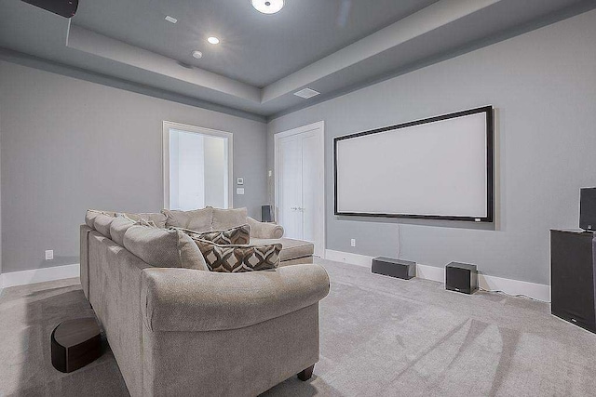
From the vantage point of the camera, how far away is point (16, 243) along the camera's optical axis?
11.4 ft

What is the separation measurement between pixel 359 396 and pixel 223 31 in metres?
3.80

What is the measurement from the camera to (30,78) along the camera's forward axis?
355cm

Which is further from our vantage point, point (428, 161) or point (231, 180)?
point (231, 180)

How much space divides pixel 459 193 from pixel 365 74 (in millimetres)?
2074

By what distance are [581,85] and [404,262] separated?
250 cm

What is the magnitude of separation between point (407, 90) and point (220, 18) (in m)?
2.49

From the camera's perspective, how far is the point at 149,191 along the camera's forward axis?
4.50 meters

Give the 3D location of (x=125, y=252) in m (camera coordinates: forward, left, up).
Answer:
(1.55, 0.92, -0.29)

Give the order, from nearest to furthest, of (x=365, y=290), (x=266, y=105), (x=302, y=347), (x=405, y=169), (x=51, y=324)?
(x=302, y=347)
(x=51, y=324)
(x=365, y=290)
(x=405, y=169)
(x=266, y=105)

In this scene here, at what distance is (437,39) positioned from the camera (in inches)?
127

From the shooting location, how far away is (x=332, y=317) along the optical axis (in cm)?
247

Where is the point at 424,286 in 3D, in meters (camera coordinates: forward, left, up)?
(3.35, -1.45, -1.02)

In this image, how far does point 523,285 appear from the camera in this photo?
2953mm

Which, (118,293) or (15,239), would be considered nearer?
(118,293)

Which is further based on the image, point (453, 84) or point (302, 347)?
point (453, 84)

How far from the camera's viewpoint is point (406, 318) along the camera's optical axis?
2457 millimetres

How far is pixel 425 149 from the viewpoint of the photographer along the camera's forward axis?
3689 mm

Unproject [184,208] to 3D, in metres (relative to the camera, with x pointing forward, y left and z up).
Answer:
(7.02, 2.73, -0.25)

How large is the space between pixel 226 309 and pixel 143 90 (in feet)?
14.5

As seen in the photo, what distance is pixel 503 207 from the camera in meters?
3.11

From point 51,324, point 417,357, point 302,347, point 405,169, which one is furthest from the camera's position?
point 405,169

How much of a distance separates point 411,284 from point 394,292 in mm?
443
